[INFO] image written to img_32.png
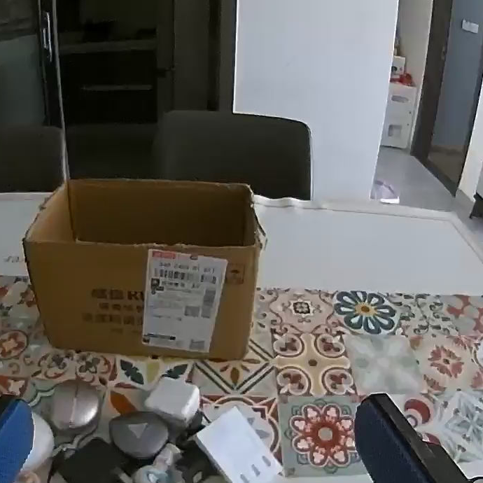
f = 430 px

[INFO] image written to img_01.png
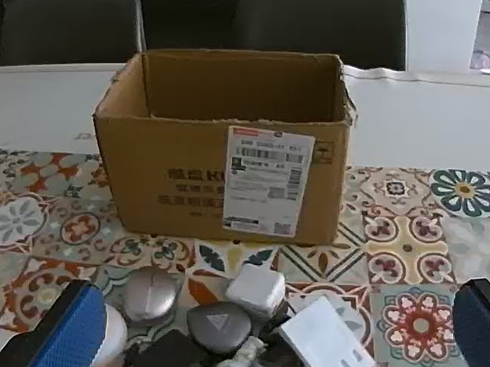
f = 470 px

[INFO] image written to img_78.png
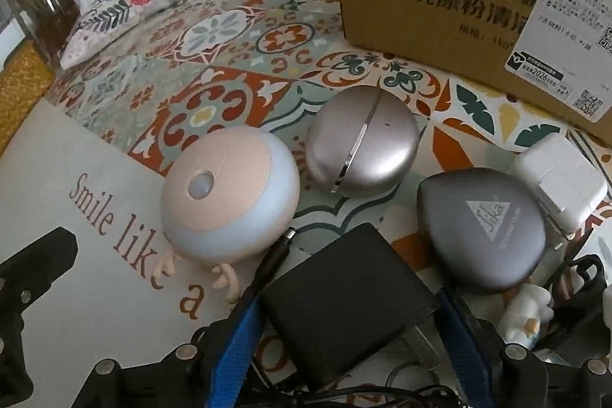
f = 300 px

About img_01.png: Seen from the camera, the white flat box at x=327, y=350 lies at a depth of 35.8 centimetres.
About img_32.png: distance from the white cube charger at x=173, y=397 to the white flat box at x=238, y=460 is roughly 9.4 centimetres
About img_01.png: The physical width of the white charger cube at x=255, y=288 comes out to 4.9 centimetres.
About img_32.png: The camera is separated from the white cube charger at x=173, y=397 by 41.8 centimetres.
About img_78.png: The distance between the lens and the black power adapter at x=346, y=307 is 9.6 centimetres.
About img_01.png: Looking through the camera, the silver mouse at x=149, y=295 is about 40.3 centimetres away.
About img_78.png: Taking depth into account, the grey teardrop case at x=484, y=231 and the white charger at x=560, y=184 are 4.9 centimetres apart.
